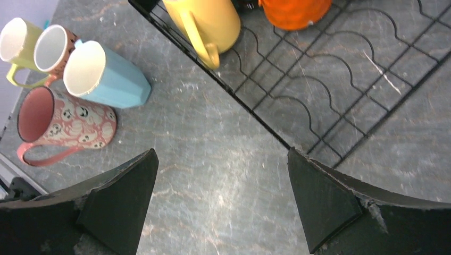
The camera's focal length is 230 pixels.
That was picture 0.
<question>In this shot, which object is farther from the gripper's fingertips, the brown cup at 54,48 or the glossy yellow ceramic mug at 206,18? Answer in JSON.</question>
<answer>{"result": "brown cup"}</answer>
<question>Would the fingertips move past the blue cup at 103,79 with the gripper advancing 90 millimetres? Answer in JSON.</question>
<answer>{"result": false}</answer>
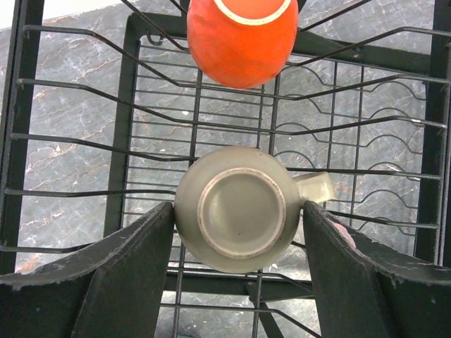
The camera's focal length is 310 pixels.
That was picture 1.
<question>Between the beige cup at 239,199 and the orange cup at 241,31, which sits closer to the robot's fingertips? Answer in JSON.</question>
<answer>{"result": "beige cup"}</answer>
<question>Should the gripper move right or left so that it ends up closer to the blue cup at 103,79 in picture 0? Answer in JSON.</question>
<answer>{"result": "left"}</answer>
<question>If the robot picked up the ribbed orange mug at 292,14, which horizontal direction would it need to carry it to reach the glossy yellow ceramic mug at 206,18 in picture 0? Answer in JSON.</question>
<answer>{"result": "left"}</answer>
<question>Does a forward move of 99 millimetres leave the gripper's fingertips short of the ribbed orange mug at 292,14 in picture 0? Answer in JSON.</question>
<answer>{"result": true}</answer>
